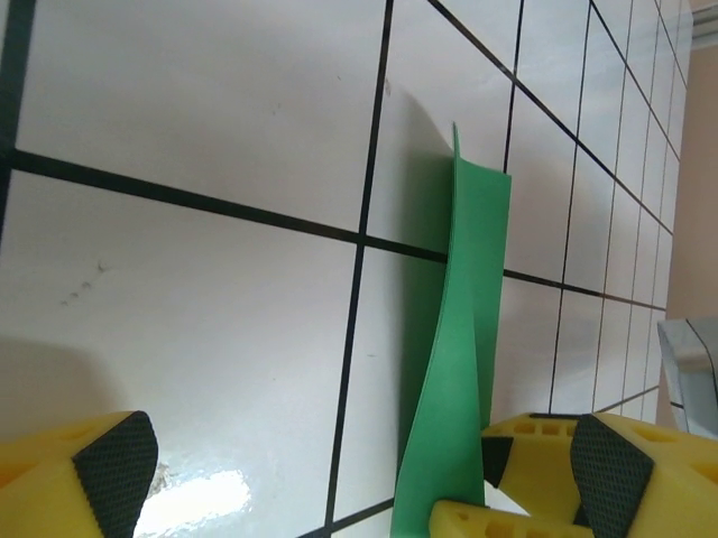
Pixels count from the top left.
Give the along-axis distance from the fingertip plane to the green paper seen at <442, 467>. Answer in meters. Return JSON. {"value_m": 0.060}
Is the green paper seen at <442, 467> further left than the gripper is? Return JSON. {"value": false}
